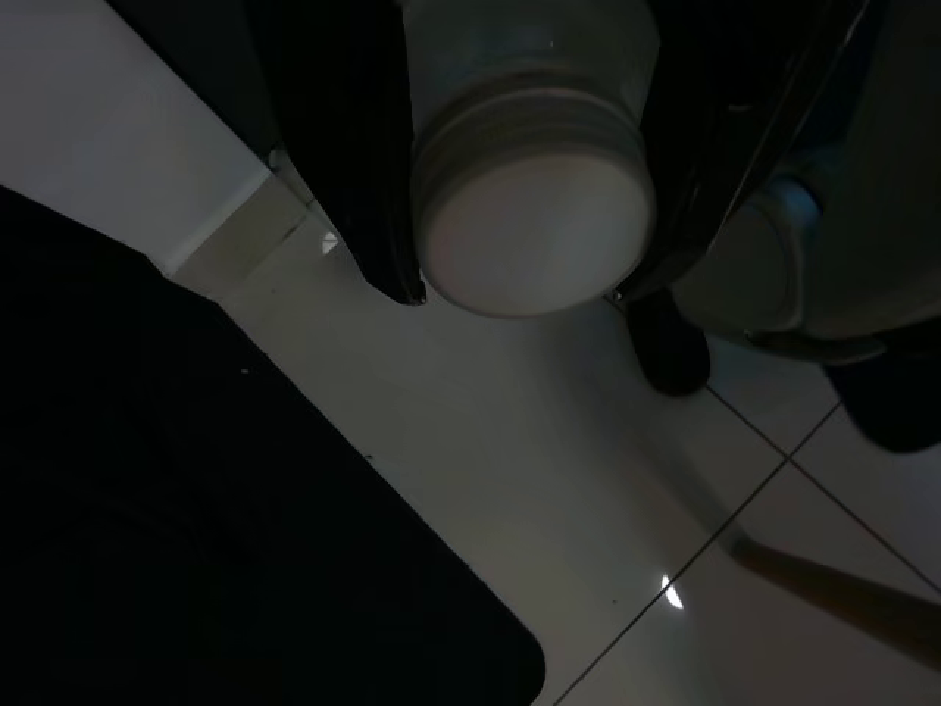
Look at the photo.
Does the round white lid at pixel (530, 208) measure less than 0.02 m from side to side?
nope

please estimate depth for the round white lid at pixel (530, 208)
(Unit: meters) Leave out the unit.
0.072

